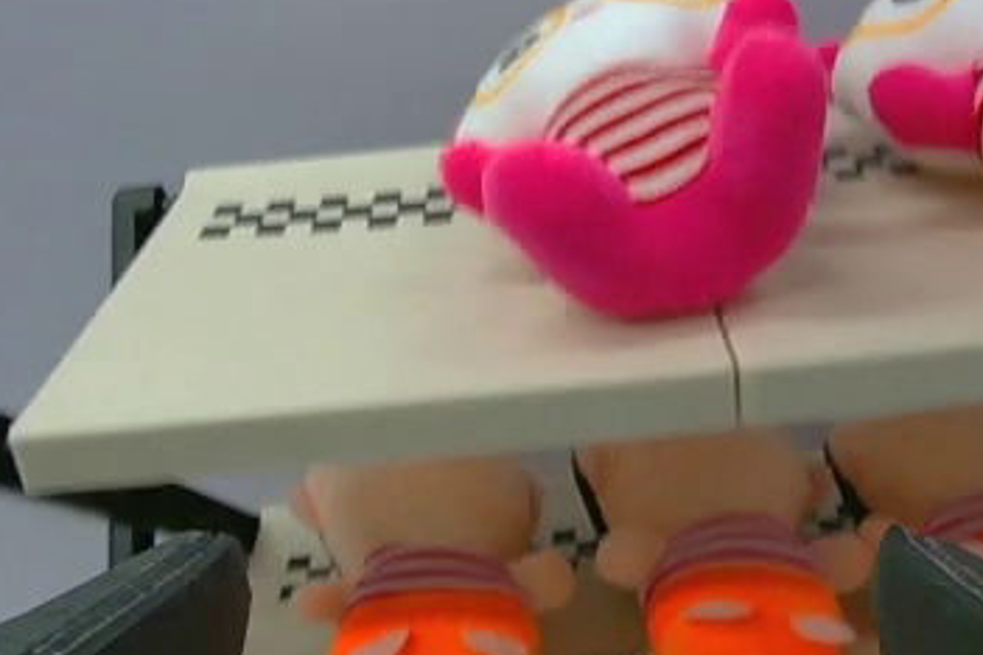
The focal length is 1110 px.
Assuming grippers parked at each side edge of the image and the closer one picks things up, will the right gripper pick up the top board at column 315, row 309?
no
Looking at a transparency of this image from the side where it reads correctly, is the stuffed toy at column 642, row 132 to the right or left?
right
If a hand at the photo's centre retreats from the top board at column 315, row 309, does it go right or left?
right
